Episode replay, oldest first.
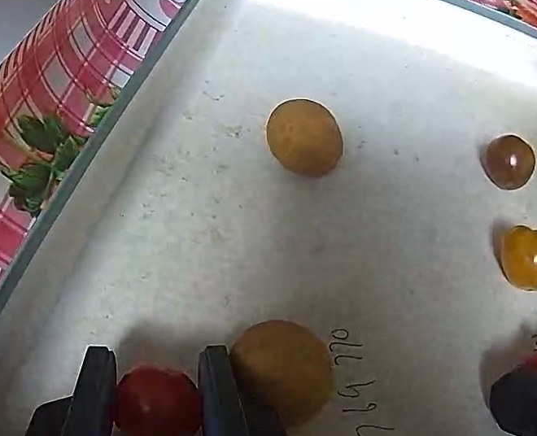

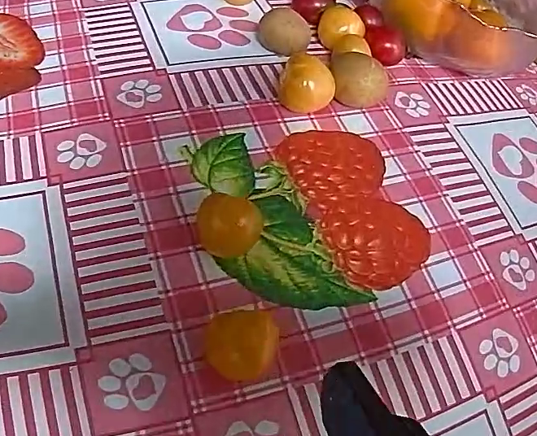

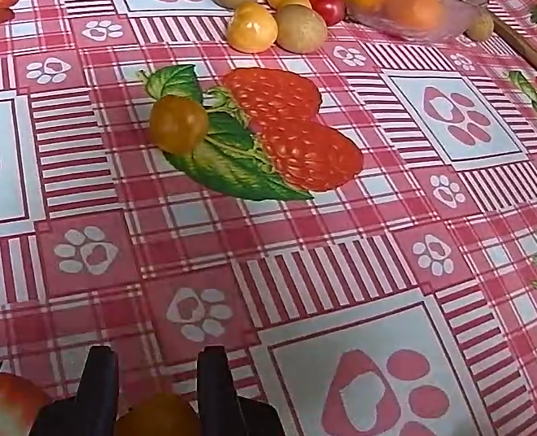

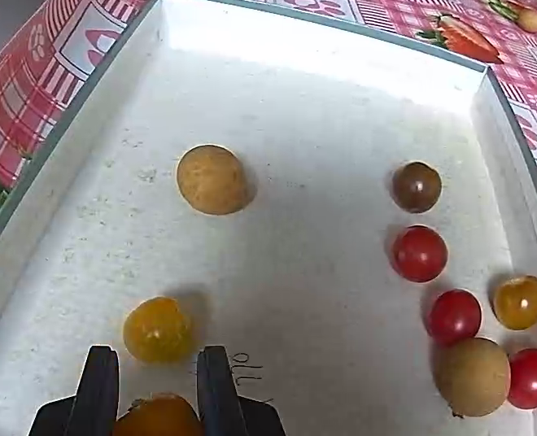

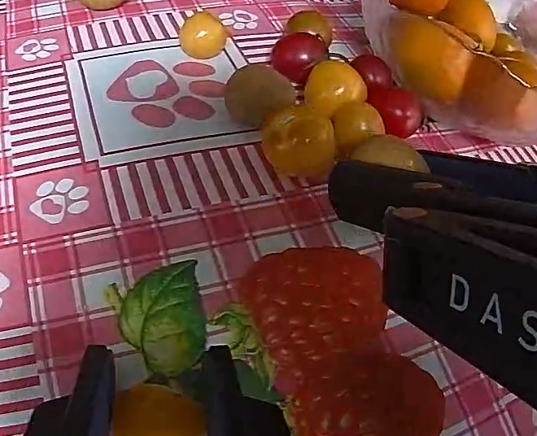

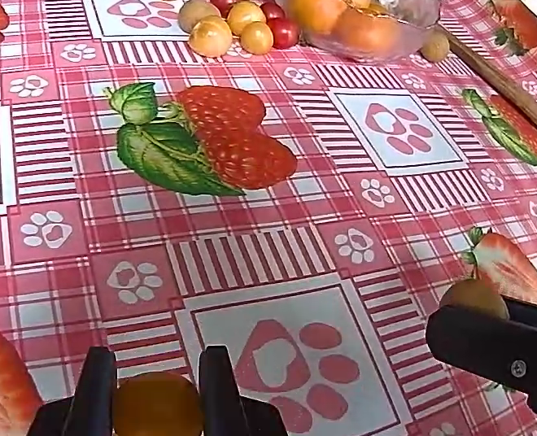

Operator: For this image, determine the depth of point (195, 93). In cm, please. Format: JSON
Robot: {"result_cm": 25.8}
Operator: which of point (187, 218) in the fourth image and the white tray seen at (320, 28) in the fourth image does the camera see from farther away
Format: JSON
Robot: {"result": "white tray seen at (320, 28) in the fourth image"}
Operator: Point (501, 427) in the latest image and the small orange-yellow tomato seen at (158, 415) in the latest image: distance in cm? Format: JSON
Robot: {"result_cm": 15.9}
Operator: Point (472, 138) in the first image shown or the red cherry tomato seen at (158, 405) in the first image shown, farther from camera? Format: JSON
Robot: {"result": "point (472, 138) in the first image shown"}
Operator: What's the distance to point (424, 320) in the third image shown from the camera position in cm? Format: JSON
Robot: {"result_cm": 17.4}
